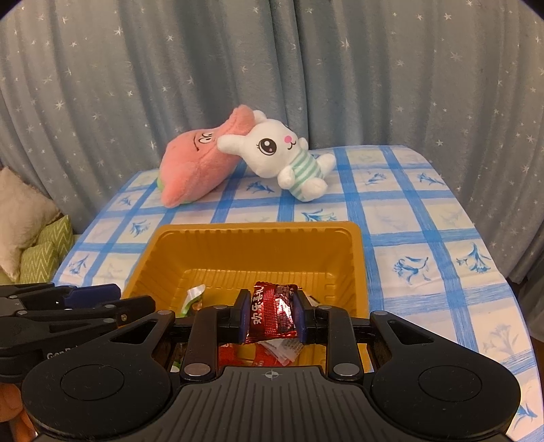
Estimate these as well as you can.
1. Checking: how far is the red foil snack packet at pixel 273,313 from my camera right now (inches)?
5.1 in
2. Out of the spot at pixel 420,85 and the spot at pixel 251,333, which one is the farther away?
the spot at pixel 420,85
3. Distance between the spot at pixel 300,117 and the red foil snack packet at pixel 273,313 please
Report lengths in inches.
22.2 in
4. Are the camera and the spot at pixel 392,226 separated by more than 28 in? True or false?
false
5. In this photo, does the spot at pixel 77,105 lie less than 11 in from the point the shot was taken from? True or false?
false
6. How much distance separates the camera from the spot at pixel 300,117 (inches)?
22.8 in
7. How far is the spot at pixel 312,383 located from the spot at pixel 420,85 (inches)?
28.2 in
